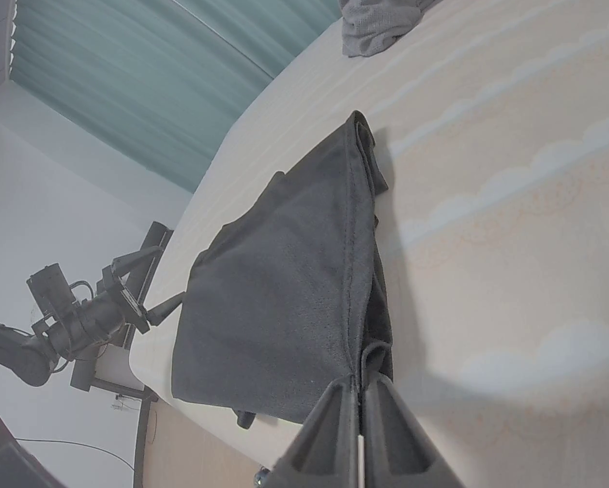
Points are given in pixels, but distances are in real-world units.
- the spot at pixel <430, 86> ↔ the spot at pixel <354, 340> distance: 7.7 inches
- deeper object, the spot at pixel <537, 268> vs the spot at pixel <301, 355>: the spot at pixel <301, 355>
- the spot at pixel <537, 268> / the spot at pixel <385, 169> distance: 4.6 inches
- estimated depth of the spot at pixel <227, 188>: 22.2 inches
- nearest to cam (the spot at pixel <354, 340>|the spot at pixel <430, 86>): the spot at pixel <354, 340>
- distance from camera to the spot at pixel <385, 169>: 6.4 inches
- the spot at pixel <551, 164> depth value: 2.9 inches
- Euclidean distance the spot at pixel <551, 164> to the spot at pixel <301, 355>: 6.2 inches
